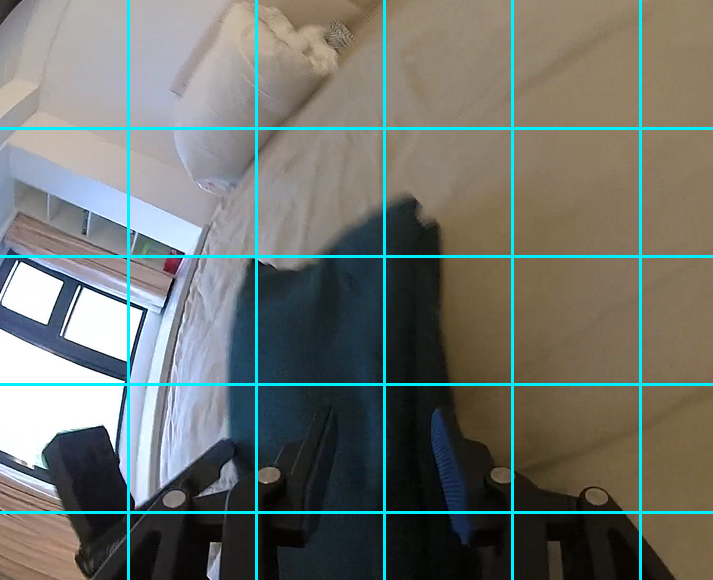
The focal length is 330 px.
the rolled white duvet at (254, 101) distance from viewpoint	95.6 cm
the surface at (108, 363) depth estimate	208.6 cm
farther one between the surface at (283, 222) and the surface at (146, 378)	the surface at (146, 378)
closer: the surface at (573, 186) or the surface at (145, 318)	the surface at (573, 186)
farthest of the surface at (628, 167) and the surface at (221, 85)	the surface at (221, 85)
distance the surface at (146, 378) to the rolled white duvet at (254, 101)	224.7 cm
